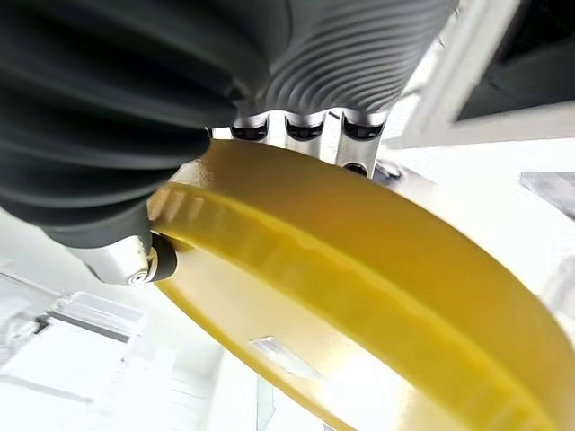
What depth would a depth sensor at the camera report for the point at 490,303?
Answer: 8.0 centimeters or so.
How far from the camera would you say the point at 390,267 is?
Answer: I'd estimate 7.8 centimeters.
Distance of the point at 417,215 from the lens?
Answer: The point at 417,215 sits about 8.9 centimeters away.
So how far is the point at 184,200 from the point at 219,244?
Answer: Looks like 2.0 centimeters.
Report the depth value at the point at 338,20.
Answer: 6.0 centimeters.
